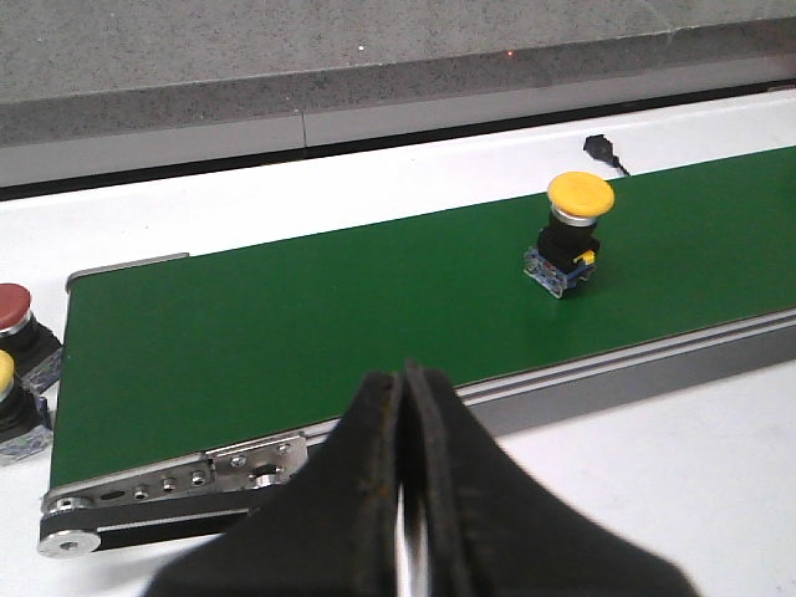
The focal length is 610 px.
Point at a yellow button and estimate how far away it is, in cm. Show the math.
Pixel: (578, 193)
Endpoints: (549, 194), (613, 194)
Apparent size = 613 − 549 = 64 px
True size ≈ 3.6 cm
Depth = focal length × true size ÷ apparent size = 610 × 3.6 ÷ 64 = 34.3 cm
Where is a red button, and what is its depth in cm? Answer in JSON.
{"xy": [15, 297], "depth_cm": 38.9}
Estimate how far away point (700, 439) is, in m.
0.416
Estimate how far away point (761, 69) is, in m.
0.688
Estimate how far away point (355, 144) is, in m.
0.622
